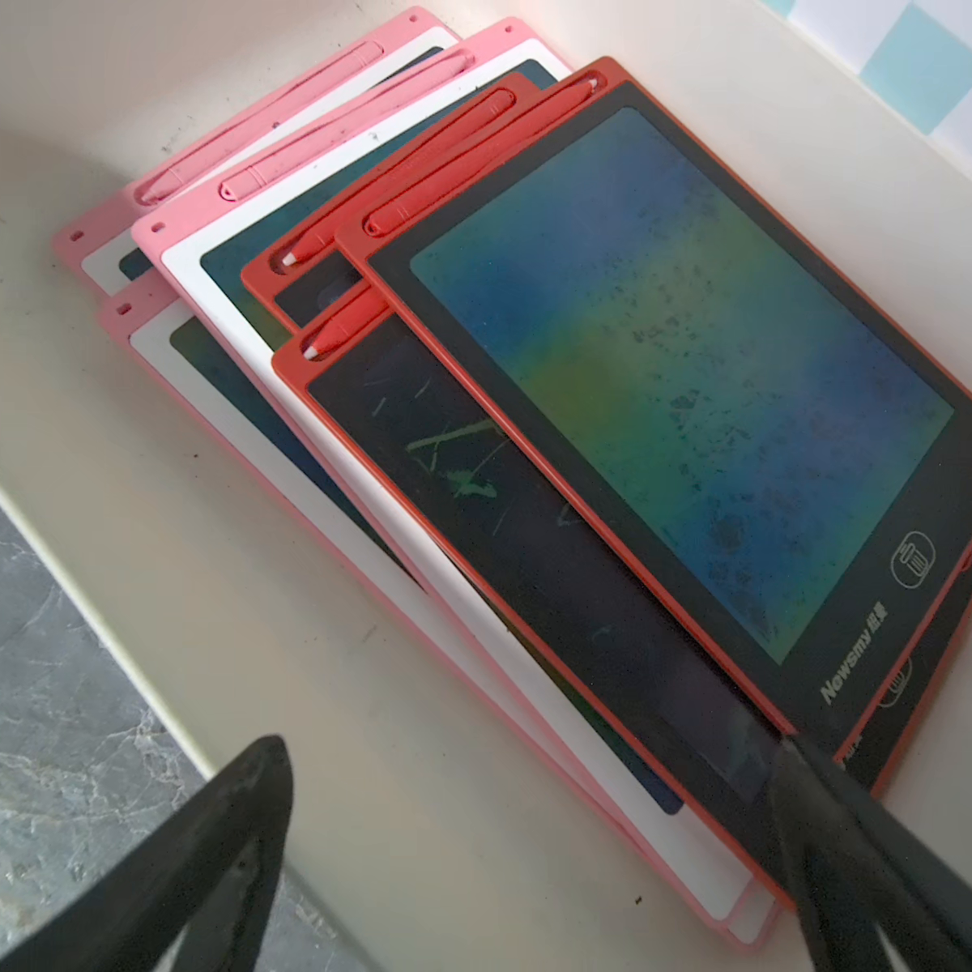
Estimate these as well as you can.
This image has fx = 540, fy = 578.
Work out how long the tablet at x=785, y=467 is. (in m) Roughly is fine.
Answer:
0.21 m
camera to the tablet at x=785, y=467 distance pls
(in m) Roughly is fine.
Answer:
0.18 m
